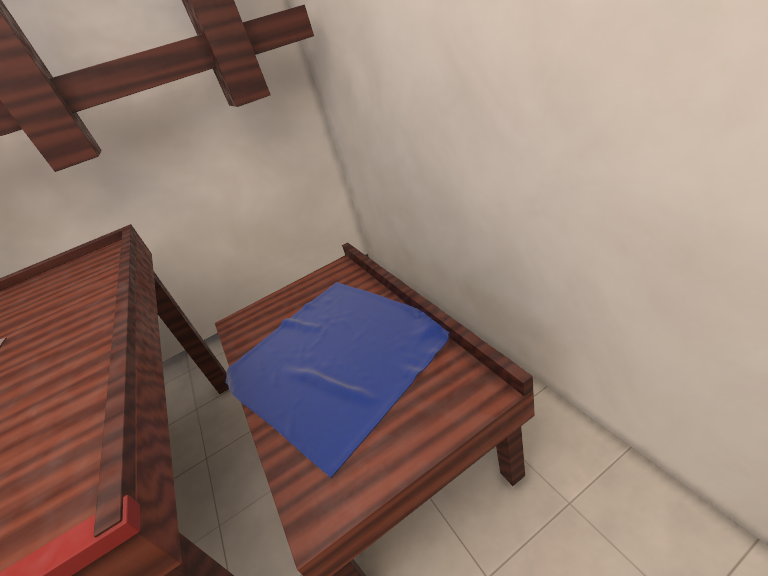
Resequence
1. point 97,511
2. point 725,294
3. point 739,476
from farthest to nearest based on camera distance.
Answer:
point 739,476 > point 725,294 > point 97,511

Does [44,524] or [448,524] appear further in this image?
[448,524]

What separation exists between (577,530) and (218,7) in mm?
1858

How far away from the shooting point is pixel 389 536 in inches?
43.67

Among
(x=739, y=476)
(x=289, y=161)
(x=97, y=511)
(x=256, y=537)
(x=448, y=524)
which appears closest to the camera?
(x=97, y=511)

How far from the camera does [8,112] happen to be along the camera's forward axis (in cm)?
114.0

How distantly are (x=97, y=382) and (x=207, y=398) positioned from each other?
1.129 m

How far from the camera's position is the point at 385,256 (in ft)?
7.049

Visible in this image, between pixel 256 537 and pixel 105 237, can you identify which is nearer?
pixel 256 537

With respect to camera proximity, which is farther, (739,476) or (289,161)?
(289,161)

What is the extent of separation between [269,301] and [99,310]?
62.0cm

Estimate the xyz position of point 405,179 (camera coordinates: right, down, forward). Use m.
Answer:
(0.085, -0.427, 1.522)

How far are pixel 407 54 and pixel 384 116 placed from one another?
0.978 ft

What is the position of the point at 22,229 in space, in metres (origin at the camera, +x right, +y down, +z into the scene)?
(-1.408, -0.228, 1.508)

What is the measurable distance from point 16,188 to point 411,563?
6.158 feet

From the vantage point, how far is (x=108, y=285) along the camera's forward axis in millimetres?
1075

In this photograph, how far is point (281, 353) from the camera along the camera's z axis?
1.246 metres

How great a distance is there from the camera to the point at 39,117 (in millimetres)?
1133

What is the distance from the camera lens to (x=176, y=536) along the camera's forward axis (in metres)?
0.536

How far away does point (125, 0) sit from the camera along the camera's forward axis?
4.584 feet

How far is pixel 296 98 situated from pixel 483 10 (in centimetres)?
118.2

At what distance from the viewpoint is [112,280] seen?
109.7cm

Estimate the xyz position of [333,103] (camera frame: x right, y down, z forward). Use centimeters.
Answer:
(-22.9, -83.6, 175.4)
